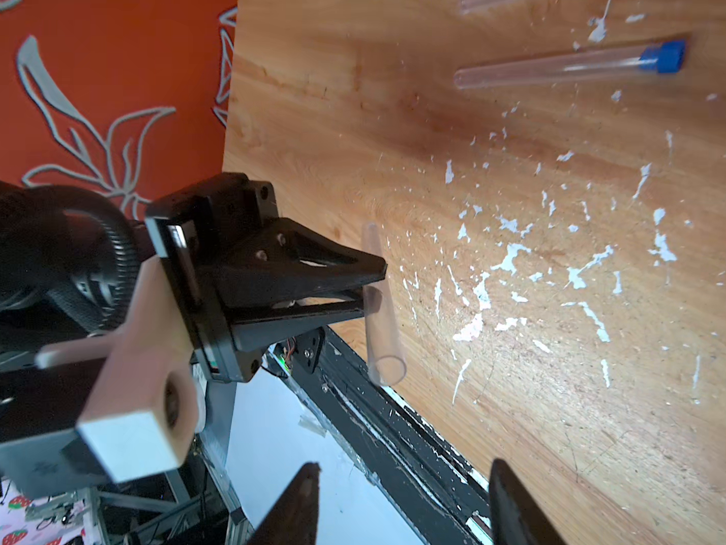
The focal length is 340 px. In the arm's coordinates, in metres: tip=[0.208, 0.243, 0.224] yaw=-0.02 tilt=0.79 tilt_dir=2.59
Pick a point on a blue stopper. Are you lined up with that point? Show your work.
Blue stopper: at (668, 54)
Where the gripper would land, going straight down: (593, 338)
Gap right in the image ~ 0.035 m
Gap up in the image ~ 0.168 m
Image right, in the arm's axes = (cos(yaw), sin(yaw)) = (cos(-0.02), sin(-0.02)) = (1.000, -0.020)
Image up, in the arm's axes = (-sin(yaw), cos(yaw)) = (0.020, 1.000)
Move = gap right * image right + gap up * image up = 0.035 * (1.000, -0.020) + 0.168 * (0.020, 1.000) = (0.038, 0.167) m
Goal = tip + move = (0.208, 0.243) + (0.038, 0.167) = (0.246, 0.410) m
Distance to move = sqrt(0.038**2 + 0.167**2) = 0.171 m
Lined up (within 0.02 m)? 0.171 >= 0.02, so no
